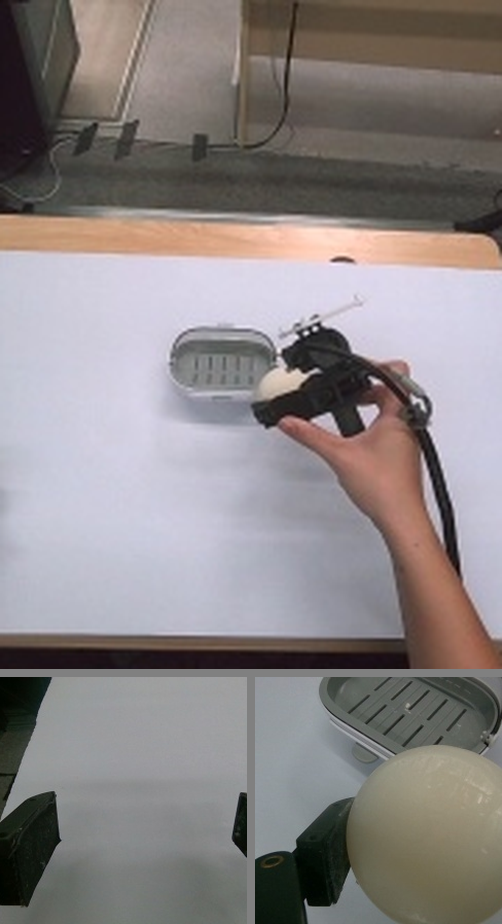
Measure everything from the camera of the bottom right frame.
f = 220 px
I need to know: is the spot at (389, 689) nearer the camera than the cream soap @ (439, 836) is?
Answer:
nope
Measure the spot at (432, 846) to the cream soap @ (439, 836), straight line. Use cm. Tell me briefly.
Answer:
The spot at (432, 846) and the cream soap @ (439, 836) sit about 0.4 centimeters from each other.
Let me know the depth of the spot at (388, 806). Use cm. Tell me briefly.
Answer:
The spot at (388, 806) appears at a camera distance of 7.6 centimeters.
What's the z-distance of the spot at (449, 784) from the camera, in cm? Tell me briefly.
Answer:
The distance between the lens and the spot at (449, 784) is 7.1 centimeters.
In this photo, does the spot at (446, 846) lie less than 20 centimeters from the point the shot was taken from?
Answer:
yep
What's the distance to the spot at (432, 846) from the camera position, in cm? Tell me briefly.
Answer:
Seen from the camera, the spot at (432, 846) lies at a depth of 7.0 centimeters.
